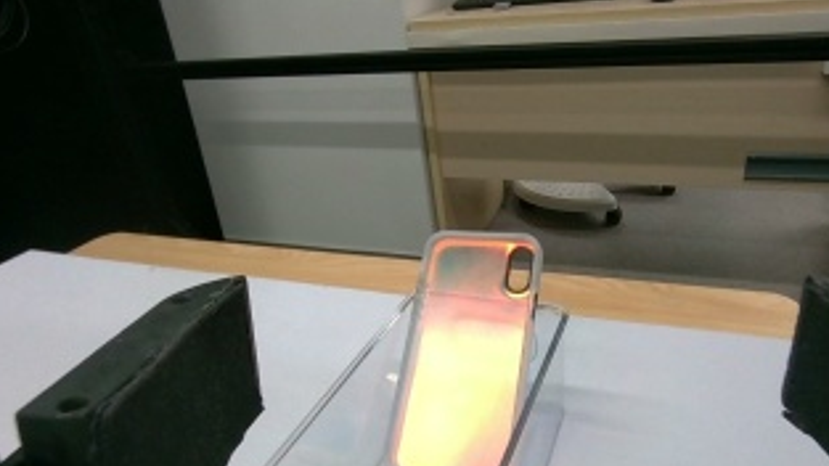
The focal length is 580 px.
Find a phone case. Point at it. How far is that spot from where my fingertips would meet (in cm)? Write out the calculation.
Where the fingertips would meet: pixel (512, 295), depth ~ 11.2 cm
Phone case: pixel (462, 379), depth ~ 32.5 cm
Forward = object depth - fingertip depth = 32.5 - 11.2 = 21.3 cm
Right of the fingertips ~ -1.2 cm
Down from the fingertips ~ 6.0 cm
Straight-line distance = sqrt(forward**2 + right**2 + down**2) = sqrt(21.3**2 + (-1.2)**2 + 6.0**2) = 22.2 cm
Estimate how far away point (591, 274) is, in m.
1.74
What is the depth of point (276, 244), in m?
1.97
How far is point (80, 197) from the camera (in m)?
1.55
